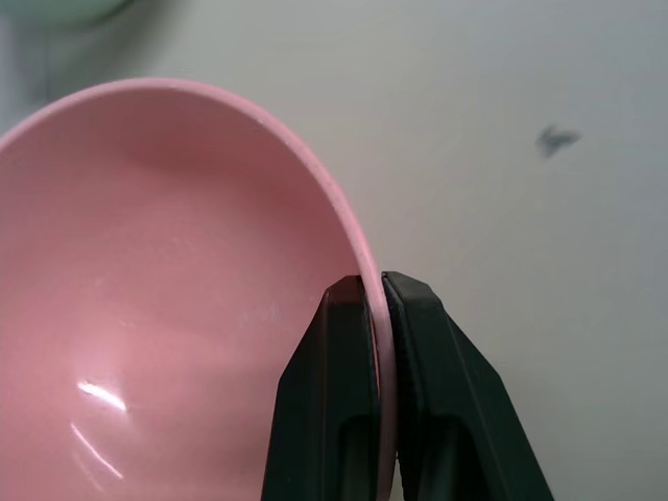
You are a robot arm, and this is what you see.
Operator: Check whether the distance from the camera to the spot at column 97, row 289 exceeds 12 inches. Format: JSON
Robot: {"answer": false}
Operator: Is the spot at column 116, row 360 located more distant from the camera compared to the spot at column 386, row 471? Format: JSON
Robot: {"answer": true}
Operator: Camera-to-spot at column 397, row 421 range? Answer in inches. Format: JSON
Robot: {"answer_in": 2.8}
